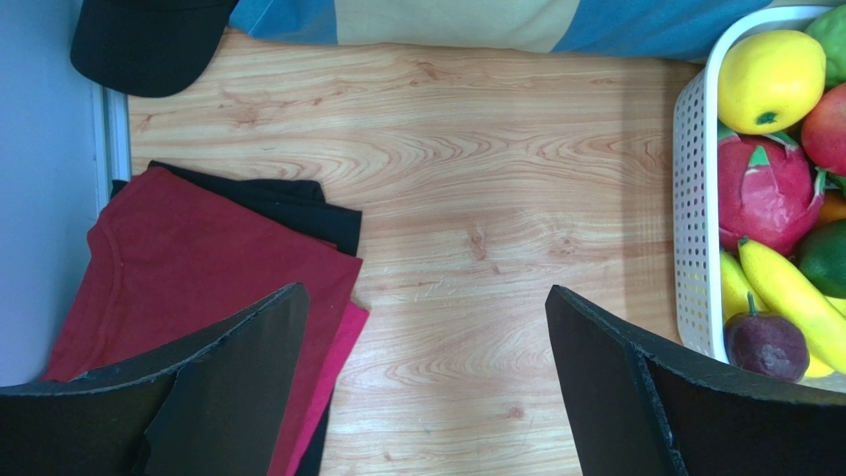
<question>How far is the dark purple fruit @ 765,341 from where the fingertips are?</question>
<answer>The dark purple fruit @ 765,341 is 31.9 cm away.</answer>
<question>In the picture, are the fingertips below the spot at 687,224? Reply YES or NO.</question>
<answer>YES.</answer>
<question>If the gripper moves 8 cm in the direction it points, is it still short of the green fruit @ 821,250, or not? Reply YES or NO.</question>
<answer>YES</answer>
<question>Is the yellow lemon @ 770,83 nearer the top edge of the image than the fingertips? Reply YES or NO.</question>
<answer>YES.</answer>
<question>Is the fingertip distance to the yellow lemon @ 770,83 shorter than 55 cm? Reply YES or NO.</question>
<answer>YES</answer>
